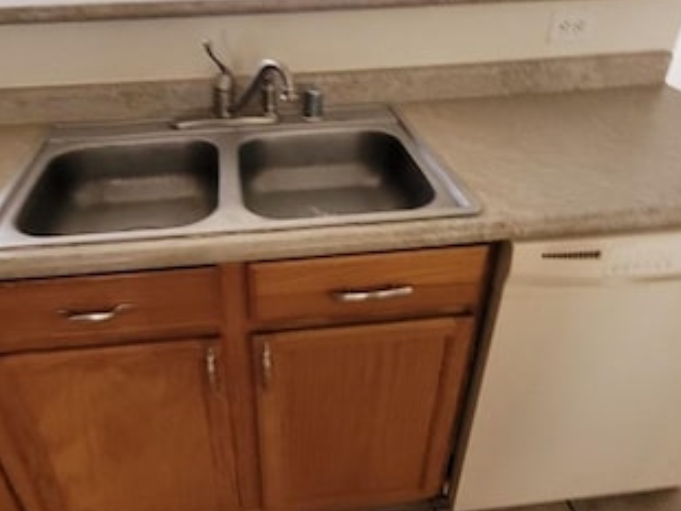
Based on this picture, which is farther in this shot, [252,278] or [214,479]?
[214,479]

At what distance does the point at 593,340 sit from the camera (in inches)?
45.2

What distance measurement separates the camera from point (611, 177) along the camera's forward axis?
110 centimetres

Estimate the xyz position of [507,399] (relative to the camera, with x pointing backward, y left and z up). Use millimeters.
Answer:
(-1206, -330, -291)

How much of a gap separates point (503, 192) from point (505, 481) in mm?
713

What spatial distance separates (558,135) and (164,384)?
0.96 metres

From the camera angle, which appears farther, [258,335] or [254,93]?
[254,93]

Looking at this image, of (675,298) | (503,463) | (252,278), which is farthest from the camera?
(503,463)

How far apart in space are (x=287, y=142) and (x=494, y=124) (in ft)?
1.54

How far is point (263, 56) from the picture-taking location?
1361 mm

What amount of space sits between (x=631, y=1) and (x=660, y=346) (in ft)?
2.78

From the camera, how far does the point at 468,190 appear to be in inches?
41.0

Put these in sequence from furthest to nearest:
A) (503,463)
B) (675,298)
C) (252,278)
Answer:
(503,463)
(675,298)
(252,278)

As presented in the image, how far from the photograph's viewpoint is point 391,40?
1403mm

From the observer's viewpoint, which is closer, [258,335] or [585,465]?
[258,335]

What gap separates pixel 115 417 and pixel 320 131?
30.0 inches

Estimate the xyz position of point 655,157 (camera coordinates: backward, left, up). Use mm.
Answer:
(-1188, -608, 193)

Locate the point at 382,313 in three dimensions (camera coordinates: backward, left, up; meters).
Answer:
(-1.04, -0.07, -0.10)

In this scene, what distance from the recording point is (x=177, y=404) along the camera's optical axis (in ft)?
3.53

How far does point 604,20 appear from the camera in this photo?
4.86 ft

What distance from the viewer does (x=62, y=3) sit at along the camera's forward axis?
3.89 ft

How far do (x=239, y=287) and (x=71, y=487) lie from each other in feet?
2.03

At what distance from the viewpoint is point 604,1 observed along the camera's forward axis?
57.1 inches
